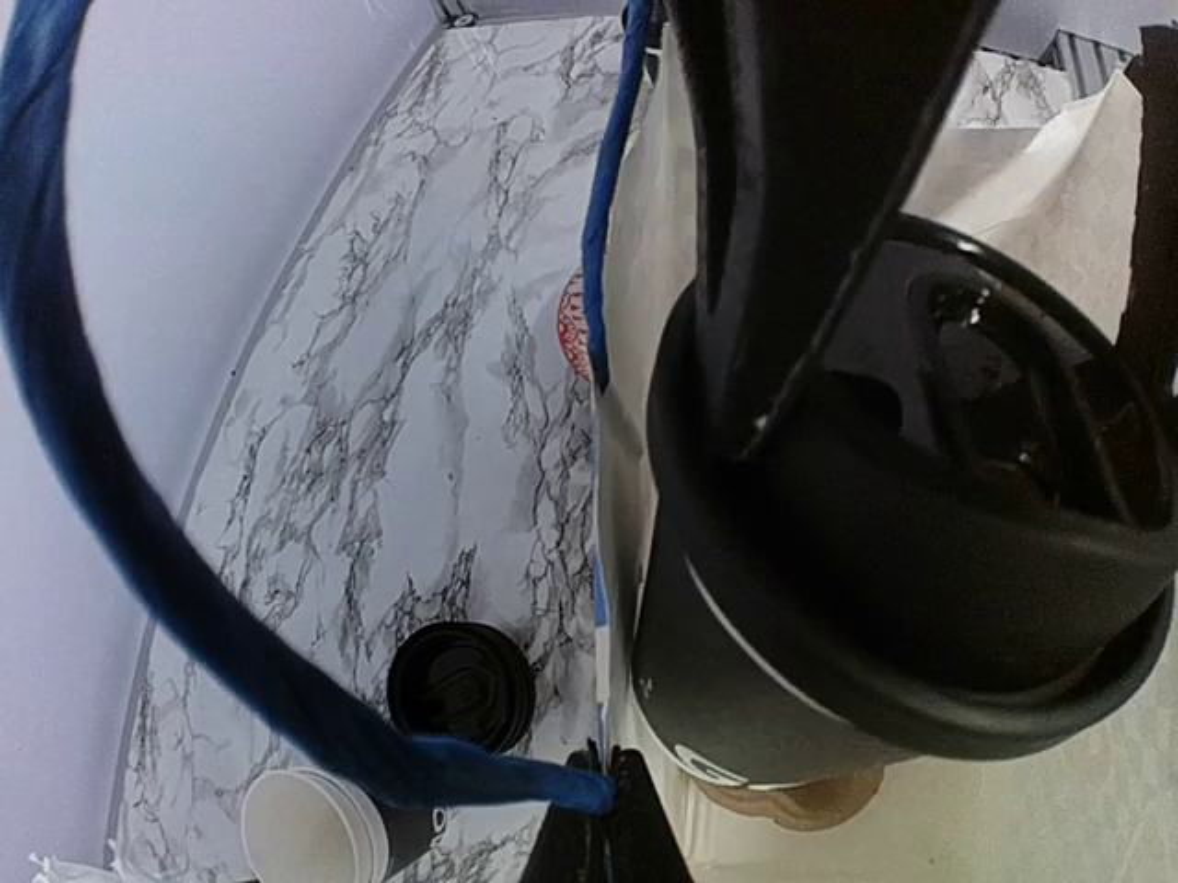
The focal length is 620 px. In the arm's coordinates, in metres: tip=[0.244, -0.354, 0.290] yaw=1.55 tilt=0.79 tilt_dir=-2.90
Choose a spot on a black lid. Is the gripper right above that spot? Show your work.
Black lid: pixel (461, 679)
Spot straight below the gripper: (606, 777)
Offset right in the picture: about -0.162 m
Offset up in the picture: about 0.005 m
Picture right, in the arm's axes = (cos(yaw), sin(yaw)) = (cos(1.55), sin(1.55)) = (0.021, 1.000)
Picture up, in the arm's axes = (-sin(yaw), cos(yaw)) = (-1.000, 0.021)
Move = offset right * picture right + offset up * picture up = -0.162 * (0.021, 1.000) + 0.005 * (-1.000, 0.021) = (-0.008, -0.162) m
New position = tip + move = (0.244, -0.354) + (-0.008, -0.162) = (0.236, -0.516) m
Length of the move = sqrt((-0.008)^2 + (-0.162)^2) = 0.162 m
Lined up (within 0.02 m)? 0.162 >= 0.02, so no
